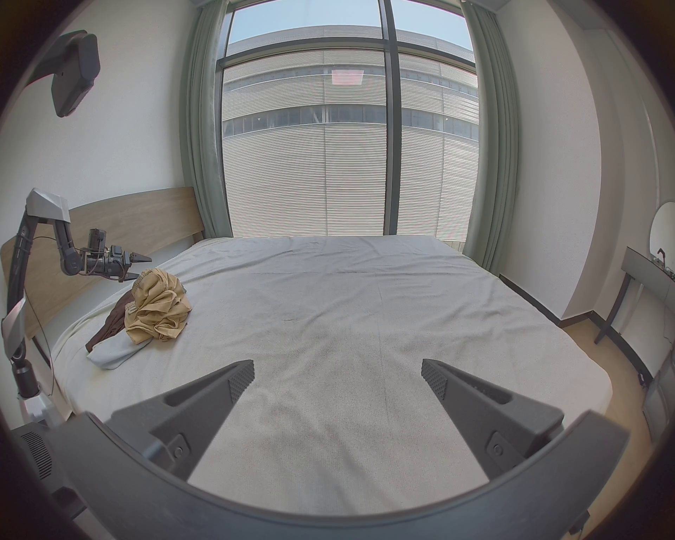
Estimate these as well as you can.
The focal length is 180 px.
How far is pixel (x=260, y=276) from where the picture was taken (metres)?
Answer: It's roughly 0.757m from the lens.
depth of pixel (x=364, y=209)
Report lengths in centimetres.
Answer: 146.0cm, roughly.
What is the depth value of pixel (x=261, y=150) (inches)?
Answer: It's roughly 49.5in from the lens.
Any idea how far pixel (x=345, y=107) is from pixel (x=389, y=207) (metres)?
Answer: They're about 0.880m apart.
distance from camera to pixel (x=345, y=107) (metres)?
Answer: About 1.124m from the camera.
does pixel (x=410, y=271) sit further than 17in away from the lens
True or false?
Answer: true
